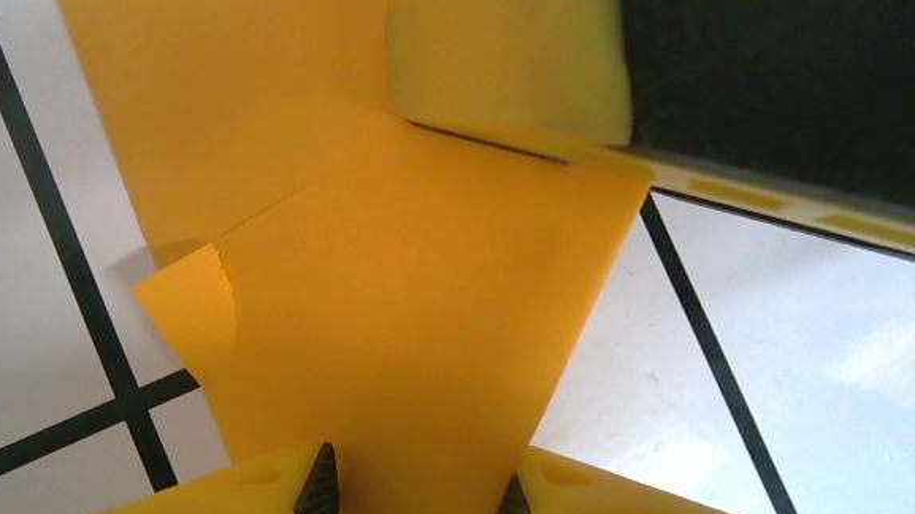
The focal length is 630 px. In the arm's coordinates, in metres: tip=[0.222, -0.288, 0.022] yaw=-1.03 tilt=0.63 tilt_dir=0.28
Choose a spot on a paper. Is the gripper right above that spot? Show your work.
Paper: at (378, 306)
Where the gripper would land: (407, 466)
Offset right in the picture ≈ -0.005 m
Offset up in the picture ≈ 0.025 m
Picture right, in the arm's axes = (cos(yaw), sin(yaw)) = (cos(-1.03), sin(-1.03)) = (0.515, -0.857)
Picture up, in the arm's axes = (-sin(yaw), cos(yaw)) = (0.857, 0.515)
Move = offset right · picture right + offset up · picture up = -0.005 · (0.515, -0.857) + 0.025 · (0.857, 0.515) = (0.019, 0.017) m
Goal = tip + move = (0.222, -0.288) + (0.019, 0.017) = (0.241, -0.271) m
Length of the move = √(0.019² + 0.017²) = 0.025 m
Lined up (within 0.02 m)? 0.025 ≥ 0.02, so no
